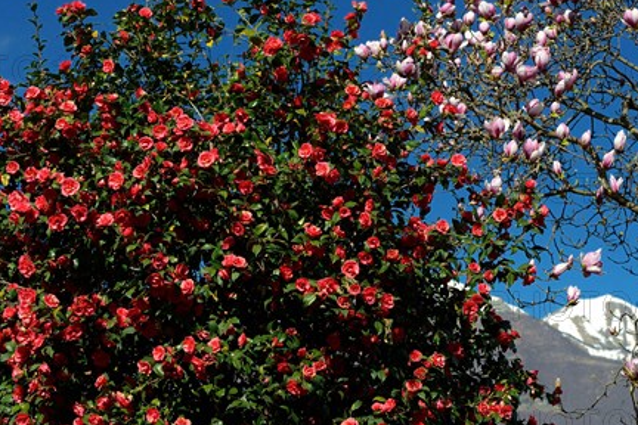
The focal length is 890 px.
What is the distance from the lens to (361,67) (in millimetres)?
7989

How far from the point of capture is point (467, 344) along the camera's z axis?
7.19 meters

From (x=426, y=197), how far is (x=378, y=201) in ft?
2.09

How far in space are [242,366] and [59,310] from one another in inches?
57.7

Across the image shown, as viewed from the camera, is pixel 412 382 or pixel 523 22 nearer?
pixel 412 382

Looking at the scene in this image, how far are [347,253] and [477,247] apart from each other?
117 cm

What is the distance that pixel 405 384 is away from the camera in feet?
20.9

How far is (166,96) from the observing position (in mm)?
7573

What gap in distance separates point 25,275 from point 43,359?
0.67 m

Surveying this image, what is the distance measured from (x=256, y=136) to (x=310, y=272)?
50.3 inches

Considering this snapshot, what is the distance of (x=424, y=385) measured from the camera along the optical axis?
6.41 metres

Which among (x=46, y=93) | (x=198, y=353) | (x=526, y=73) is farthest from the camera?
(x=526, y=73)

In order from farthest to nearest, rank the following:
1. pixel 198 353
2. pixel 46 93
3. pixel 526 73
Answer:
pixel 526 73
pixel 46 93
pixel 198 353

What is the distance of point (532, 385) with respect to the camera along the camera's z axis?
7.64 metres

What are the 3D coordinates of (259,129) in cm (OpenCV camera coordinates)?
(-49, -68, 723)

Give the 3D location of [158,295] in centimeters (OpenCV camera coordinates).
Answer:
(-115, 60, 639)

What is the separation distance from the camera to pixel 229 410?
641 cm

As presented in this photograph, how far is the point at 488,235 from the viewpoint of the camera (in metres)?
7.15

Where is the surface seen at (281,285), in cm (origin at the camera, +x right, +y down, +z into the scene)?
(-27, 53, 648)

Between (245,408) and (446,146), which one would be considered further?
(446,146)

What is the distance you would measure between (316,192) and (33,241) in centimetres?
235

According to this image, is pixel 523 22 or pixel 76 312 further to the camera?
pixel 523 22

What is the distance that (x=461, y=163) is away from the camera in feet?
24.4
